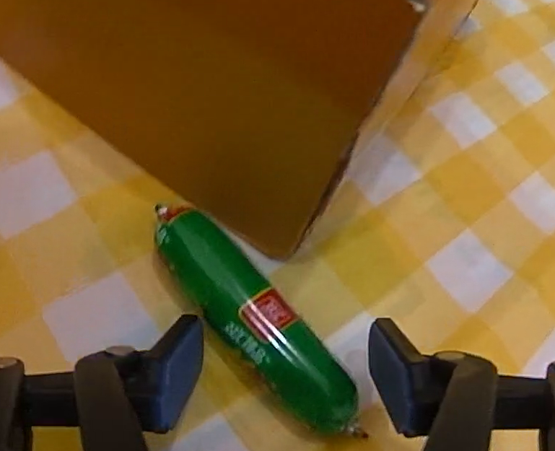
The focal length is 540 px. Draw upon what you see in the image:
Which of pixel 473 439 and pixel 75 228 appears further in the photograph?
pixel 75 228

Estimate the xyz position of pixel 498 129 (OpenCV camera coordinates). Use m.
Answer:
(0.109, -0.047, 0.249)

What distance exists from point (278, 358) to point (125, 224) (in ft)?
0.230

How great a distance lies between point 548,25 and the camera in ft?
1.048

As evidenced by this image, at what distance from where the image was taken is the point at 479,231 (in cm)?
21.2

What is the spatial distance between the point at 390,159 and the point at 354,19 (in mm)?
127

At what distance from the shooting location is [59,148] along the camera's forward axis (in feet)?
0.614

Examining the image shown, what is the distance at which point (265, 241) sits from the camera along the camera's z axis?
175 mm

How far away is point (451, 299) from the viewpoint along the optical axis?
19.2 centimetres

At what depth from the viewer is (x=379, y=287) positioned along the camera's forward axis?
18.9cm

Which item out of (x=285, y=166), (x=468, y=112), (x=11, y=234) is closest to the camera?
(x=285, y=166)

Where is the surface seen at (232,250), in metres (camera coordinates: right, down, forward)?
(-0.014, 0.008, 0.163)

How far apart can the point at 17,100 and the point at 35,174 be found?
0.037 metres

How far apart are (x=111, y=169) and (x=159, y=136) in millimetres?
34

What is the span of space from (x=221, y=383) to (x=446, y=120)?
16.0 centimetres

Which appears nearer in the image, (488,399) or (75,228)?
(488,399)

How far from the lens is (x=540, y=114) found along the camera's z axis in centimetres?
26.4

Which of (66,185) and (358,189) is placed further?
(358,189)

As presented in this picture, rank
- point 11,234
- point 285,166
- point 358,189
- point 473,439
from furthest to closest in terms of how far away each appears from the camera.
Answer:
point 358,189 → point 11,234 → point 285,166 → point 473,439

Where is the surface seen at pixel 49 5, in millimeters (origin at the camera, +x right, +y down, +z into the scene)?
(-72, -68, 149)

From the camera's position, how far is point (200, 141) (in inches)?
6.06

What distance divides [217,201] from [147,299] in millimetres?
38

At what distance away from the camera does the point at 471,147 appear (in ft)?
0.778
